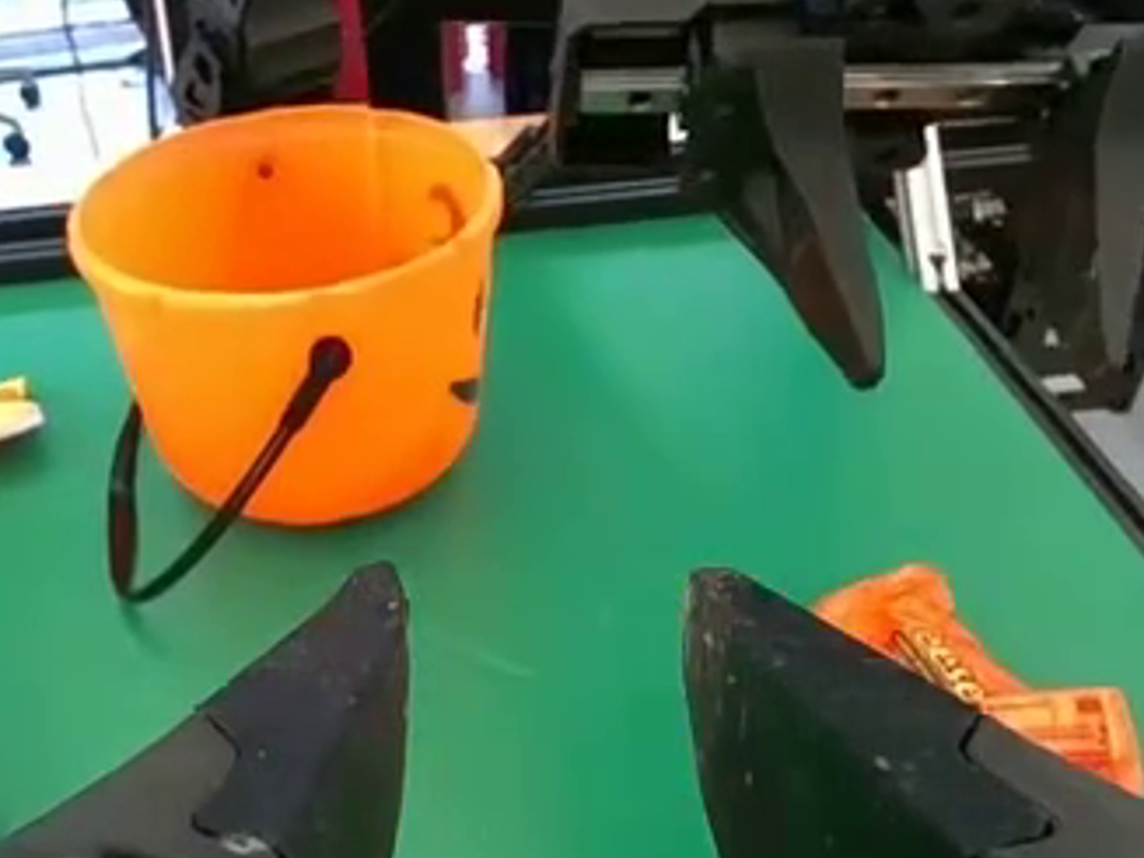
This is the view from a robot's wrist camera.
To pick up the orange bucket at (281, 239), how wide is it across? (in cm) 14.8 centimeters.
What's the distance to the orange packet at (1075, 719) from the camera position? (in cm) 36.1 centimeters.
